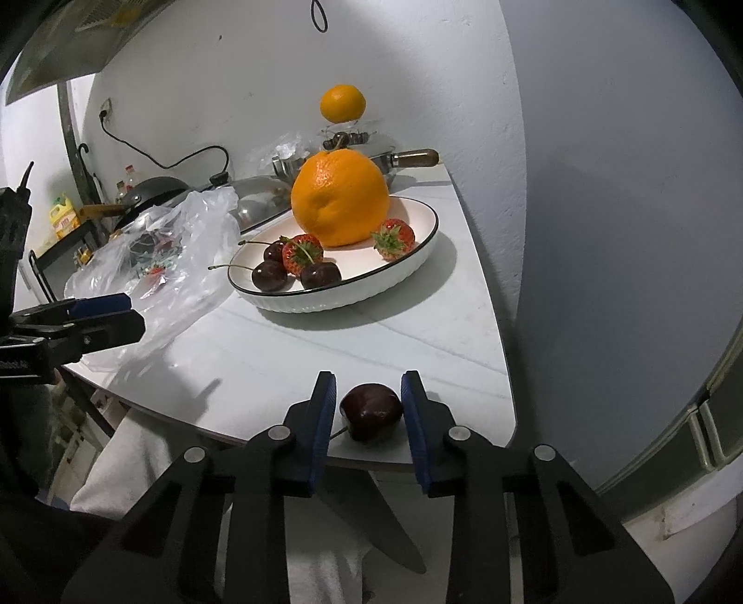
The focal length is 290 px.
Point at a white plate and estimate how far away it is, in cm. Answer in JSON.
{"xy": [383, 273], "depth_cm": 17.0}
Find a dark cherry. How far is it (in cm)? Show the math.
Location: (321, 273)
Edges: (300, 279), (338, 269)
Span in the image = √((338 - 300)² + (279 - 269)²) = 39 px
Actual span ≈ 2.8 cm
Depth = focal length · actual span / span in the image = 290 · 2.8 / 39 = 20.8 cm
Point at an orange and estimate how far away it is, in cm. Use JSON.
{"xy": [339, 192], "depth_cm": 22.2}
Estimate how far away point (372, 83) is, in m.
0.55
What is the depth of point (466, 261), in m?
0.22
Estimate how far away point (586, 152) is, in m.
0.22
